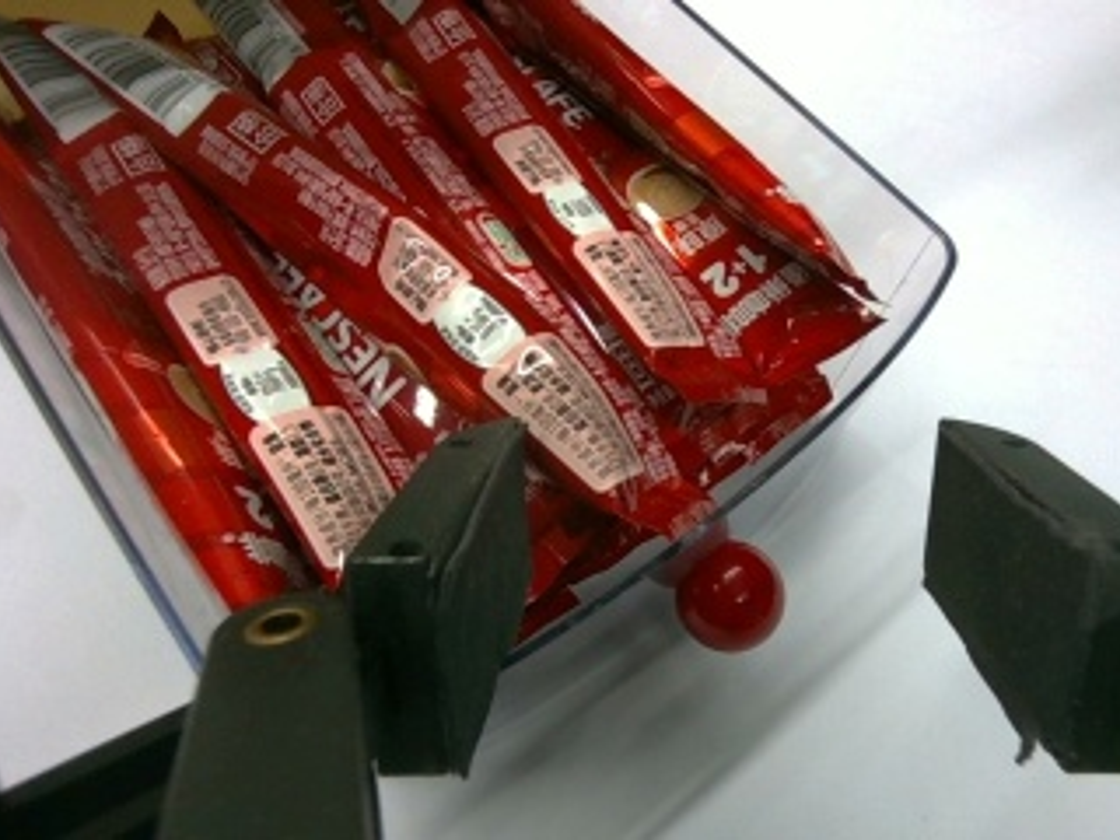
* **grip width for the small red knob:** 17 mm
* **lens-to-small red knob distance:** 115 mm
